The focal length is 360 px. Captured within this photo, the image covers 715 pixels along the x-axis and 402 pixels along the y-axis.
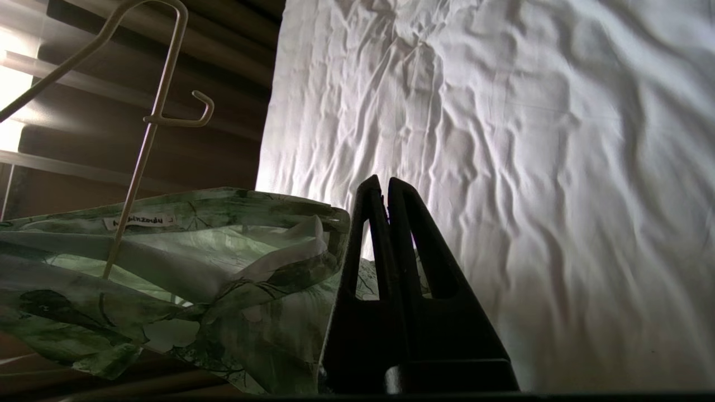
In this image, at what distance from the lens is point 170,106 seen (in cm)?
149.5

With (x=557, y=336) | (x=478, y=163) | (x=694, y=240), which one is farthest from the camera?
(x=478, y=163)

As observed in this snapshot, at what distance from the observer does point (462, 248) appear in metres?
0.48

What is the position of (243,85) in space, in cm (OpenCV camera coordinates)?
(-53.3, -54.1, 165.5)

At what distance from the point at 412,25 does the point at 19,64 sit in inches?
54.59

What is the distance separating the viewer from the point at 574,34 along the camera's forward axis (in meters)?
0.42

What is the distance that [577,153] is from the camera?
1.298ft

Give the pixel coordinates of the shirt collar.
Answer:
(195,257)

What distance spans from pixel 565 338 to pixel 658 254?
0.12 m

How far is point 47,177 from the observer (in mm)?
1280

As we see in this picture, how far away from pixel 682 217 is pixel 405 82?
41.7cm

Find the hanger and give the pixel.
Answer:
[159, 112]

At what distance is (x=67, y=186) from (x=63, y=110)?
0.27 metres

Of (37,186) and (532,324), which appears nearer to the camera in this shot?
(532,324)

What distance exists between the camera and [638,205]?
34.4 cm

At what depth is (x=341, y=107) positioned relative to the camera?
2.414ft

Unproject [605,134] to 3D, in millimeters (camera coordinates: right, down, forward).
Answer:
(261, -72, 377)

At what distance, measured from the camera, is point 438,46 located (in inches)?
22.54

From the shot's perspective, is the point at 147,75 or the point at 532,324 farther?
the point at 147,75
